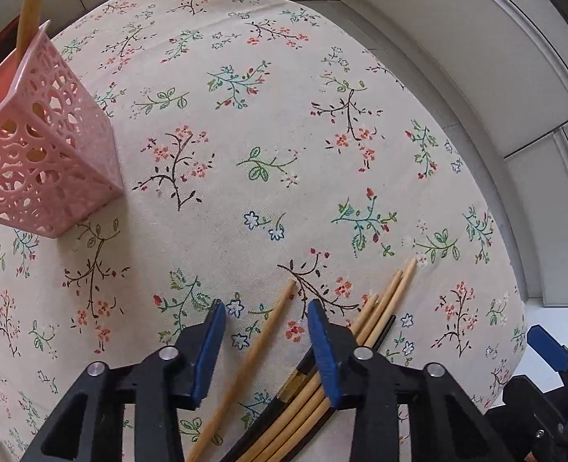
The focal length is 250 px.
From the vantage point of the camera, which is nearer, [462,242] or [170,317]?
[170,317]

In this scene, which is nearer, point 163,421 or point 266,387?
point 163,421

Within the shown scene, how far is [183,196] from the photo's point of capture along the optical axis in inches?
5.22

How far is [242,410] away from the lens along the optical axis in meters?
0.114

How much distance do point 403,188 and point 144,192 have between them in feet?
0.537

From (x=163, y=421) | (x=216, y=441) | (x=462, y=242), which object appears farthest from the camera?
(x=462, y=242)

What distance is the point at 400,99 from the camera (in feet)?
0.557

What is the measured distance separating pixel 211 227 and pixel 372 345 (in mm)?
113

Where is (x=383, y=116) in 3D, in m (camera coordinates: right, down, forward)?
(0.075, -0.086, 0.163)

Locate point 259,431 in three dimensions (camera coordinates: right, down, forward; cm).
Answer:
(-1.2, 11.4, 10.8)

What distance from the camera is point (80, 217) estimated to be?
0.119m

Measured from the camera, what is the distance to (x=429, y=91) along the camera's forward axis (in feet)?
1.767

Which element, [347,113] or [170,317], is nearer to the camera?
[170,317]

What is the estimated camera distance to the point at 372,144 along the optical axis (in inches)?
6.11

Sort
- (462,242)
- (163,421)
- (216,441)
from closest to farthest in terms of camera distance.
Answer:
(163,421) → (216,441) → (462,242)

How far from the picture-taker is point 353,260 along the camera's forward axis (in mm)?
138

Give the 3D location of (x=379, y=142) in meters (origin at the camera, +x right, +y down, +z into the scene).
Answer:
(0.066, -0.061, 0.156)

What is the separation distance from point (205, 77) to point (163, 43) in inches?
2.95

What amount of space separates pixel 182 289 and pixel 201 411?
0.243 ft

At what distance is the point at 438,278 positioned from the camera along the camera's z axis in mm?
143

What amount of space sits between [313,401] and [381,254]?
0.094 m

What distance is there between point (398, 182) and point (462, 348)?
134 millimetres

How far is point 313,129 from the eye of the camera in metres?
0.151
